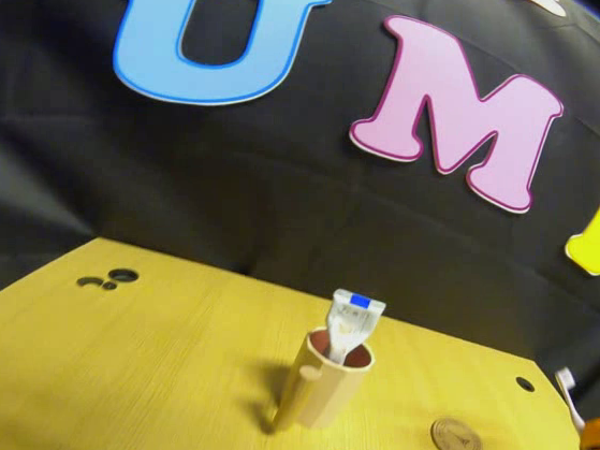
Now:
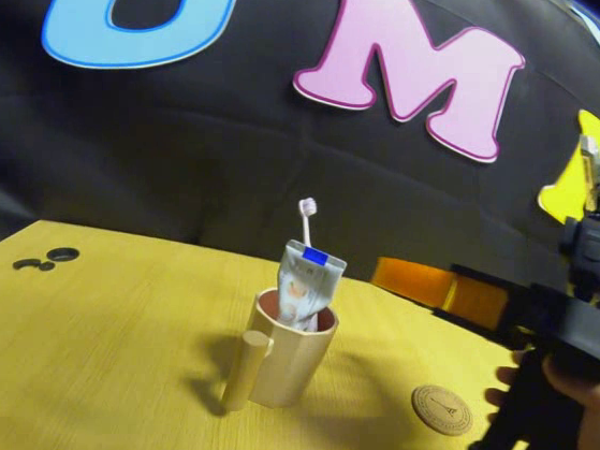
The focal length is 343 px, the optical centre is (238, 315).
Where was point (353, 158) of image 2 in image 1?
[398, 206]
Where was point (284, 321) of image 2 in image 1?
[332, 356]
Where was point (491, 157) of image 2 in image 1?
[524, 208]
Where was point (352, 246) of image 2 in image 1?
[390, 286]
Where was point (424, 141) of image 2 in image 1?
[463, 192]
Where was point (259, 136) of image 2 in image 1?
[315, 181]
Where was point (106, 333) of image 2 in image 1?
[167, 354]
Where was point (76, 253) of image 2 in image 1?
[136, 276]
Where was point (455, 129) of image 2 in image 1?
[493, 181]
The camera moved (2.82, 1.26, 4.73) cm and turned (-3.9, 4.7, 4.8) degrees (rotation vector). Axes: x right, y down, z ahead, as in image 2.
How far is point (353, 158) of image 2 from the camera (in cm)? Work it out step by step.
In image 1: (398, 206)
Lens distortion: too large to triangulate
Depth: about 44.3 cm
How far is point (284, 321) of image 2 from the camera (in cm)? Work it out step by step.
In image 1: (332, 356)
Lens distortion: too large to triangulate
Depth: about 28.4 cm
